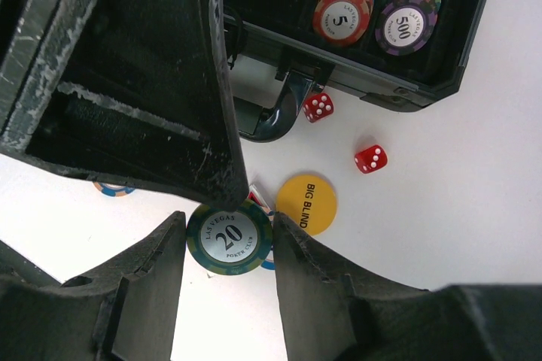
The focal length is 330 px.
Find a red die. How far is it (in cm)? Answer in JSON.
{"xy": [318, 104], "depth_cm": 24.3}
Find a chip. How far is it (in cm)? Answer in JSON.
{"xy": [342, 15], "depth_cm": 23.4}
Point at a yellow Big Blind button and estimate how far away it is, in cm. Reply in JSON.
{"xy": [306, 198], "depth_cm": 25.2}
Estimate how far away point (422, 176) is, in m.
0.260
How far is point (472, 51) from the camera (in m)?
0.266
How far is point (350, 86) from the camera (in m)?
0.239
